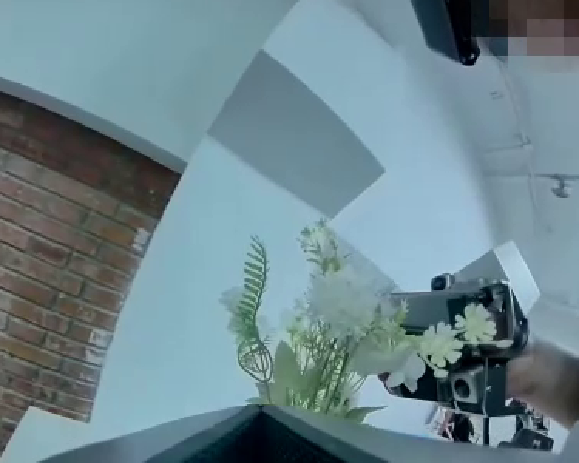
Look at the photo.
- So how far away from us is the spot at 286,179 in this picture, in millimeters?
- Looks like 596 mm.
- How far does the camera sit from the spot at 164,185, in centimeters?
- It's roughly 61.2 cm from the lens.
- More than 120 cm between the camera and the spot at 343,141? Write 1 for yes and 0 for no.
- 0
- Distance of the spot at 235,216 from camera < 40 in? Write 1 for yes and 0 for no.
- 1
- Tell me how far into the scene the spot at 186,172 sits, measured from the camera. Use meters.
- Its depth is about 0.478 m.
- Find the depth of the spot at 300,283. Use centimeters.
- Approximately 62.1 cm.
